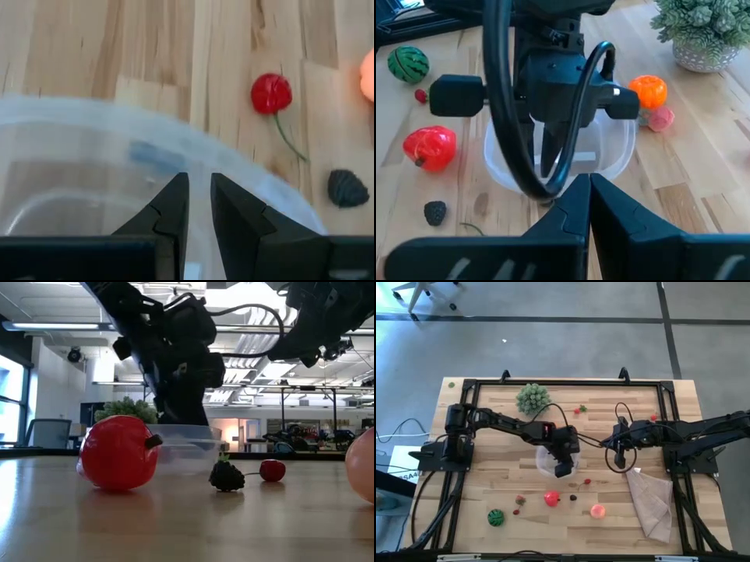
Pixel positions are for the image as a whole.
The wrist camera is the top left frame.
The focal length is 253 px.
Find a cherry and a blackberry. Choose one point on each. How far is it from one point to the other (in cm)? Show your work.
Cherry: at (272, 93), depth ≈ 16.0 cm
Blackberry: at (349, 189), depth ≈ 16.6 cm
Difference across the image ≈ 8.2 cm
Depth difference = 16.6 − 16.0 = 0.6 cm
Distance = √(difference across the image² + depth difference²) = √(8.2² + 0.6²) = 8.2 cm
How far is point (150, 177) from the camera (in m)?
0.138
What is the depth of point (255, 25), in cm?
17.9
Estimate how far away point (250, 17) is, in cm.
17.8
